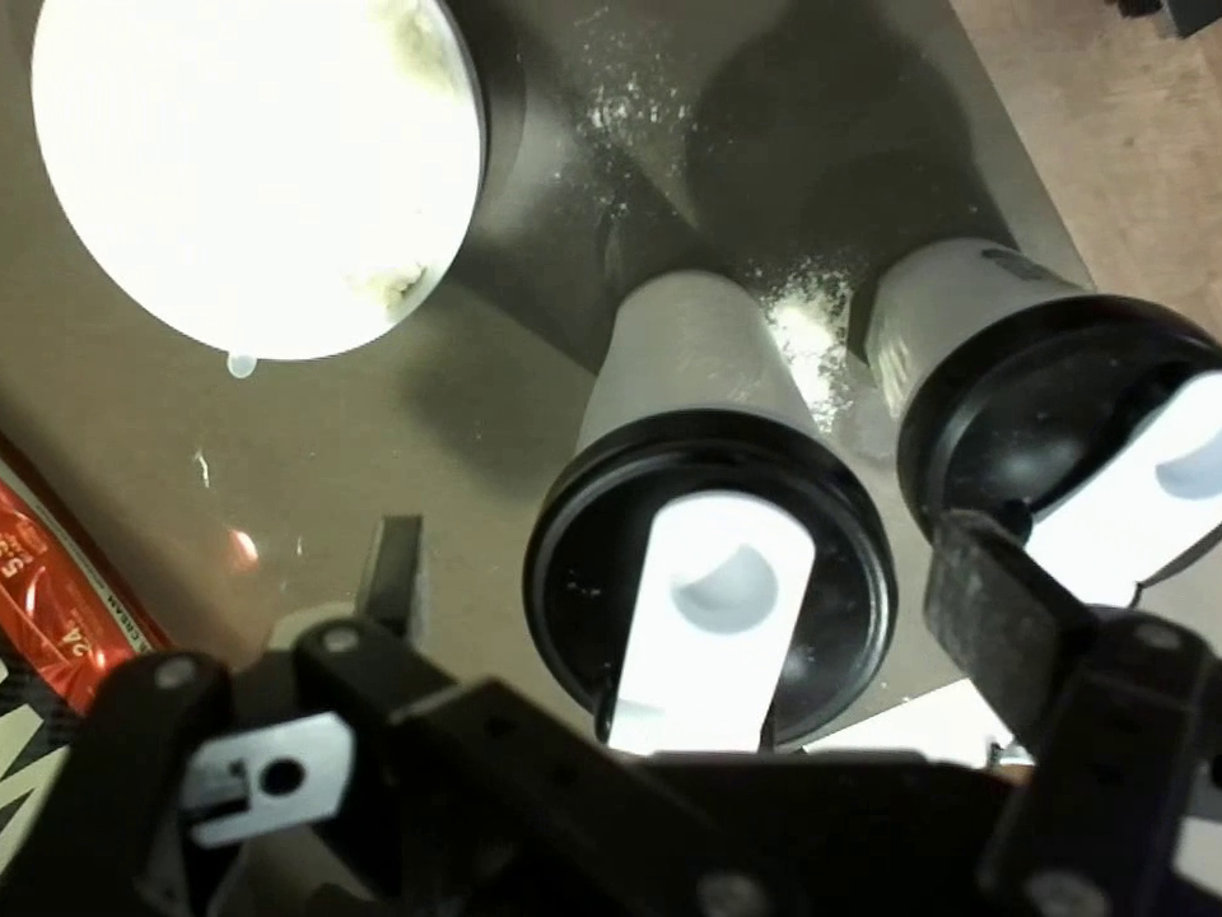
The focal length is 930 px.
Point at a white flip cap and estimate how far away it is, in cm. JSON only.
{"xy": [726, 575], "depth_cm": 20.9}
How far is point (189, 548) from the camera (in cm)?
50.5
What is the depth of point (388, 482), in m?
0.468
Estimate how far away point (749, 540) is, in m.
0.202
